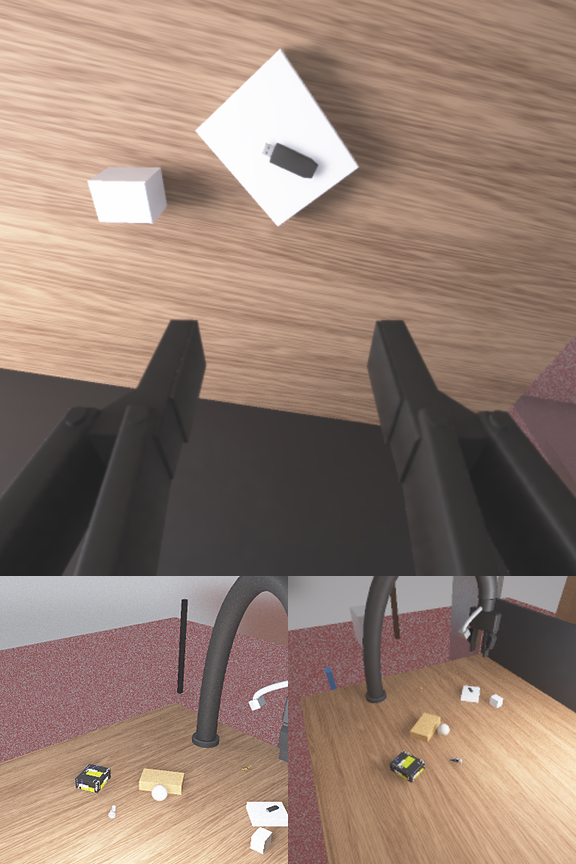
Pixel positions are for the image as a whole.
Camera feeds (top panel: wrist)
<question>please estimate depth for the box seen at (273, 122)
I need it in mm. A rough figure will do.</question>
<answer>around 238 mm</answer>
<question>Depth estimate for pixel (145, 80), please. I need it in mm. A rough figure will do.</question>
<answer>around 243 mm</answer>
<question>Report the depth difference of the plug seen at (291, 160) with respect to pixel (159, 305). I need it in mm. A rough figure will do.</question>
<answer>around -105 mm</answer>
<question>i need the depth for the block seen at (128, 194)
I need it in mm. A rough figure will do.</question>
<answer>around 250 mm</answer>
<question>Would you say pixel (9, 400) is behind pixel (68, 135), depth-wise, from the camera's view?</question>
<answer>yes</answer>
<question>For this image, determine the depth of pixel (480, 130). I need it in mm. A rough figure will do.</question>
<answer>around 261 mm</answer>
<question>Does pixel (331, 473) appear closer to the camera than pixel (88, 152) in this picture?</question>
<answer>no</answer>
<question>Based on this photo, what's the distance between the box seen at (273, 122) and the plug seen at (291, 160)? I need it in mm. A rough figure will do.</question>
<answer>around 27 mm</answer>
